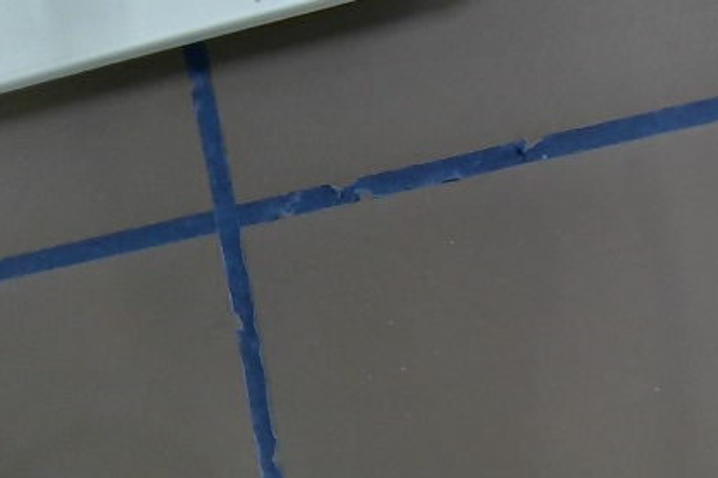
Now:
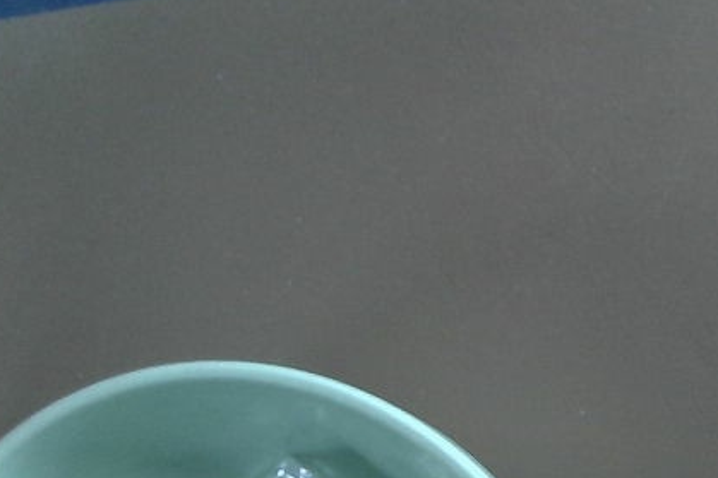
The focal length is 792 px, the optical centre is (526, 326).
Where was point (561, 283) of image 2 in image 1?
[87, 459]
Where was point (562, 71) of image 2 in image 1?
[77, 342]
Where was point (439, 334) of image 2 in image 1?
out of view
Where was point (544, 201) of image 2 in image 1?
[74, 414]
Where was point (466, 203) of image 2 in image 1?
[34, 419]
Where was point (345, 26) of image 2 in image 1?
out of view
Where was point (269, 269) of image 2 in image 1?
out of view
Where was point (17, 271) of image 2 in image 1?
out of view
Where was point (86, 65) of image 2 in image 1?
out of view
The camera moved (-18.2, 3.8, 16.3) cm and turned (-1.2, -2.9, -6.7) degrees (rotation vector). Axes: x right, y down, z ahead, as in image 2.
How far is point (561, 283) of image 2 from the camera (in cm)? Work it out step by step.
Same point in image 1: (87, 459)
Lens distortion: small
Without the rotation = (87, 459) rotated by (1.2, 2.9, 6.7) degrees = (128, 391)
Disparity in x = 128 - 561 = -433 px
Pixels from centre = 128 - 526 = -398 px
Depth = (focal length · move right - pixels from centre · move ahead) / disparity = (792 · (-18.2) - (-398) · 16.3) / (-433) = (-14414.4 - (-6487.4)) / (-433) = -7927 / (-433) = 18.3 cm
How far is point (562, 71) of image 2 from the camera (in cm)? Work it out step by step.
Same point in image 1: (77, 342)
Lens distortion: small
Without the rotation = (77, 342) rotated by (1.2, 2.9, 6.7) degrees = (130, 276)
Disparity in x = 130 - 562 = -432 px
Pixels from centre = 130 - 526 = -396 px
Depth = (focal length · move right - pixels from centre · move ahead) / disparity = (792 · (-18.2) - (-396) · 16.3) / (-432) = (-14414.4 - (-6454.8)) / (-432) = -7959.6 / (-432) = 18.4 cm
